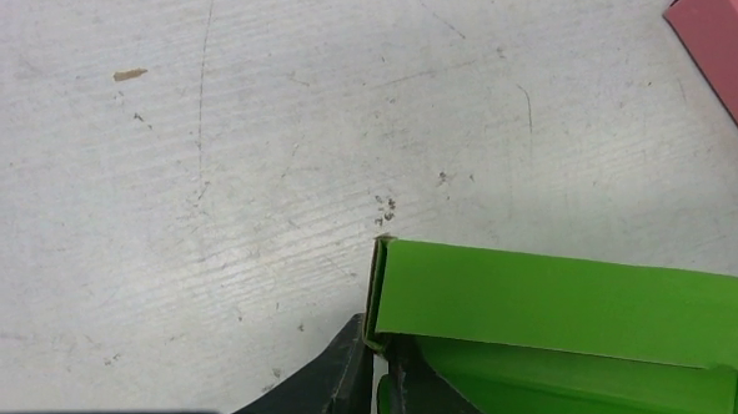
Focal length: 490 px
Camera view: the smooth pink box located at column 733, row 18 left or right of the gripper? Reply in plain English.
Measured against the claw, the smooth pink box located at column 733, row 18 lies right.
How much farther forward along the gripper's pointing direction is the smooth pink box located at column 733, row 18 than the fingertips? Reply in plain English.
To be level with the smooth pink box located at column 733, row 18, the gripper must still advance 112 millimeters.
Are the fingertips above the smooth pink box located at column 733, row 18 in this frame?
No.
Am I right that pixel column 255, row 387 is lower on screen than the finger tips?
Yes.
